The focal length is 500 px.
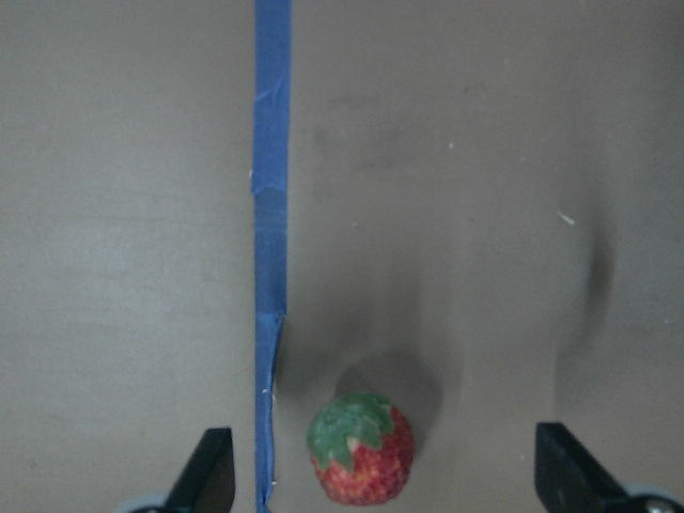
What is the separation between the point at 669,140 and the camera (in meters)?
0.14

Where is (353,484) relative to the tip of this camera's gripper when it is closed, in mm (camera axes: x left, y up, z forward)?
(9, -8, -16)

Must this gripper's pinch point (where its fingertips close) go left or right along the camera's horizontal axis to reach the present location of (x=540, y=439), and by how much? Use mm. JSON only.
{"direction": "right", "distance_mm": 44}

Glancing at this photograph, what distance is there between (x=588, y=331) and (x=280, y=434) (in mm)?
108

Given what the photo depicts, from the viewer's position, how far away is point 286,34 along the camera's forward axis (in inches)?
5.46

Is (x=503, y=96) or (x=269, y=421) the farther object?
(x=269, y=421)

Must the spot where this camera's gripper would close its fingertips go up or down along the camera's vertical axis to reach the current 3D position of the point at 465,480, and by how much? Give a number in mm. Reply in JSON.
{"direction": "down", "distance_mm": 21}

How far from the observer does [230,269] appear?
6.17 inches

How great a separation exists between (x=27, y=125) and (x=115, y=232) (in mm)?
39

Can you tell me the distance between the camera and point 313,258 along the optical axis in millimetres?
155

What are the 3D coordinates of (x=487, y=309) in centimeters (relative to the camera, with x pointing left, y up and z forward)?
(-4.6, -1.6, 15.9)

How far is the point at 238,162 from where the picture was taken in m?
0.15

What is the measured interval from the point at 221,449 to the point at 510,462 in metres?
0.10

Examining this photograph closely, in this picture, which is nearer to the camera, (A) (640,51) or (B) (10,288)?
(A) (640,51)

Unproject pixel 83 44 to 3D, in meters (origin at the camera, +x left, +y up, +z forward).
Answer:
(0.073, 0.060, 0.140)

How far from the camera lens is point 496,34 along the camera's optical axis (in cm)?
13.8

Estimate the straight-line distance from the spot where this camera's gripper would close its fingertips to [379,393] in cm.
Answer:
1.4

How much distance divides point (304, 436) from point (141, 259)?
0.08 meters

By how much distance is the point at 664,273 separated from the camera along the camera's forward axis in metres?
0.15

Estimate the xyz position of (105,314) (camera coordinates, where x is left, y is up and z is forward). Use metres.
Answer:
(0.077, -0.018, 0.161)

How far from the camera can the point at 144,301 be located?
0.524 feet

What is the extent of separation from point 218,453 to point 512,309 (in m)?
0.10

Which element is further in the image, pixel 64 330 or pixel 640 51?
pixel 64 330

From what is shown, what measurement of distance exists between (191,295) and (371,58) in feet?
0.30

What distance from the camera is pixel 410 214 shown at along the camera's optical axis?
0.497 ft
